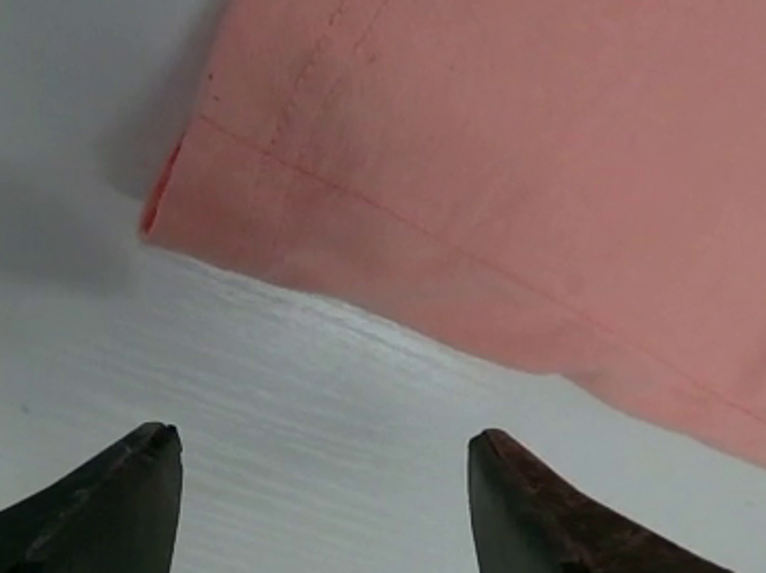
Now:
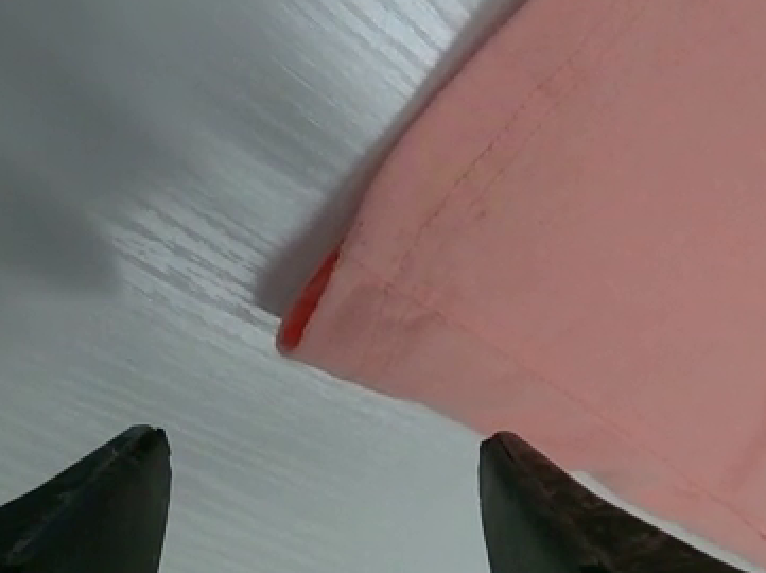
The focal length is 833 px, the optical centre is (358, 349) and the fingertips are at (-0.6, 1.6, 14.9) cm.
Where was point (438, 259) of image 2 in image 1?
[324, 118]
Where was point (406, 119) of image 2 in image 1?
out of view
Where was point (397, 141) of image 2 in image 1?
out of view
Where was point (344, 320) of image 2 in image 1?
[210, 196]
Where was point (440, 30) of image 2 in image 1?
out of view
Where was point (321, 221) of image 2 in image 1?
[175, 78]
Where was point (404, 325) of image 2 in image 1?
[291, 201]
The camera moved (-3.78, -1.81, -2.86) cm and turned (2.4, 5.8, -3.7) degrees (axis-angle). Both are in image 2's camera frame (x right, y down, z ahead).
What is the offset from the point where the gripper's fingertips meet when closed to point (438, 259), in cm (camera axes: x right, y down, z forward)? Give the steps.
Match in image 1: (324, 118)
Lens distortion: small
Corrected for the turn = (324, 118) rotated by (-2.4, -5.8, 3.7) degrees = (254, 149)
Disparity in x = 254 − 438 = -184 px
Pixels from centre = 254 − 358 = -104 px
Depth = (focal length × move right − pixels from centre × move ahead) ÷ disparity = (833 × (-3.78) − (-104) × (-2.86)) ÷ (-184) = (-3148.74 − 297.44) ÷ (-184) = -3446.18 ÷ (-184) = 18.7 cm
Right of the camera = (x − centre x) × depth ÷ focal length = (438 − 358) × 18.7 ÷ 833 = 1.8 cm
Down from the camera = (y − centre y) × depth ÷ focal length = (259 − 349) × 18.7 ÷ 833 = -2.0 cm
Offset = (right, down, depth) − fingertips = (1.8, -2.0, 18.7) − (-0.6, 1.6, 14.9) = (2.4, -3.6, 3.8) cm
Between the fingers? no
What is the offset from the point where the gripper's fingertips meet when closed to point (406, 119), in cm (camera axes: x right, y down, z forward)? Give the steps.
Match in image 1: out of view, so can't triangulate
Depth by eye ≈ 16.9 cm
Right of the camera = (x − centre x) × depth ÷ focal length = (406 − 358) × 16.9 ÷ 833 = 1.0 cm
Down from the camera = (y − centre y) × depth ÷ focal length = (119 − 349) × 16.9 ÷ 833 = -4.7 cm
Offset = (right, down, depth) − fingertips = (1.0, -4.7, 16.9) − (-0.6, 1.6, 14.9) = (1.6, -6.3, 2.0) cm
Between the fingers? no
